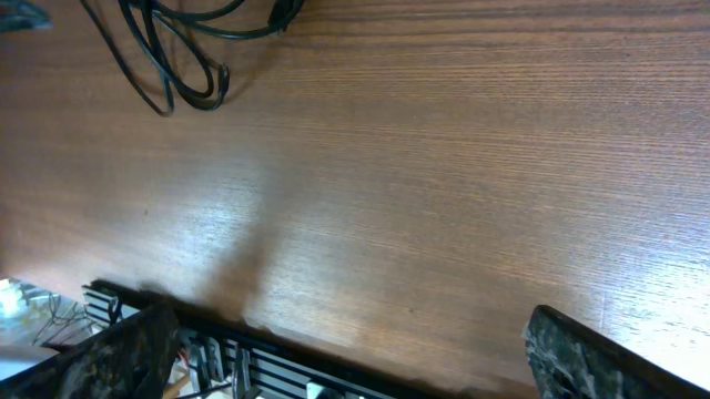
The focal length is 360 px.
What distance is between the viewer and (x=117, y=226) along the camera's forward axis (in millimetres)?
515

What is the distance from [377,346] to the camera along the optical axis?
0.37 meters

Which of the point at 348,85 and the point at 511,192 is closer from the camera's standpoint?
the point at 511,192

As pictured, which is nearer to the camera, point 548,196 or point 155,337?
point 155,337

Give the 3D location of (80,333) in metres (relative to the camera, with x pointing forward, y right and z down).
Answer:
(2.056, -1.566, 0.780)

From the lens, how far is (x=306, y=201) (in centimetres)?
35.7

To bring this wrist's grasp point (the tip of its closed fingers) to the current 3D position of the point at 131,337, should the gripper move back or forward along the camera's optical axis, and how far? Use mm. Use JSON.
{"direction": "back", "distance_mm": 19}

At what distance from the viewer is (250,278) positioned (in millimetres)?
422

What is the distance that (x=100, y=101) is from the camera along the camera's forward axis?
456mm

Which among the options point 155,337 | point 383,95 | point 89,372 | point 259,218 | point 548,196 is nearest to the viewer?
point 89,372

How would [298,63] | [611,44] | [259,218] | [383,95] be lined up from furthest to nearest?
[259,218] > [298,63] > [383,95] > [611,44]

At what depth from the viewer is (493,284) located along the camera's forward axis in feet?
0.98

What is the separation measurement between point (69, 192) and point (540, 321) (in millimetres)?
664

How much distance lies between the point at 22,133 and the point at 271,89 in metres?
0.49

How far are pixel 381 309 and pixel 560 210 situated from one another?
0.18 m

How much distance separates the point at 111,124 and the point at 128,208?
0.374 ft

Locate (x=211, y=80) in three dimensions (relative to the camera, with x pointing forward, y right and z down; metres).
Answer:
(0.368, -0.144, -0.121)

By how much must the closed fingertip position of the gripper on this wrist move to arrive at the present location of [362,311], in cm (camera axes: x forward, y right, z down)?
(27.0, 1.1, 8.1)

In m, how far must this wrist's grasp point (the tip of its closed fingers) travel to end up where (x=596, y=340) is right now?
0.06

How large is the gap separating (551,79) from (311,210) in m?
0.23

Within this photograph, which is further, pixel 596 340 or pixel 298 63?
pixel 298 63

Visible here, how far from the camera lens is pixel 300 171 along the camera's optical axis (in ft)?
1.15

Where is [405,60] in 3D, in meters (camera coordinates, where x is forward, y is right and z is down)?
(0.280, 0.042, -0.108)

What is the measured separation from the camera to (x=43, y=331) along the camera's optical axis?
2.07m

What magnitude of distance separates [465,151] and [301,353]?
0.30 metres

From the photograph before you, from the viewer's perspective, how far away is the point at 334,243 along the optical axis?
35.7 centimetres

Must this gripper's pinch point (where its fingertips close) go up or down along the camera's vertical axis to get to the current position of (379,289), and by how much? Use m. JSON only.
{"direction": "down", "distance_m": 0.054}
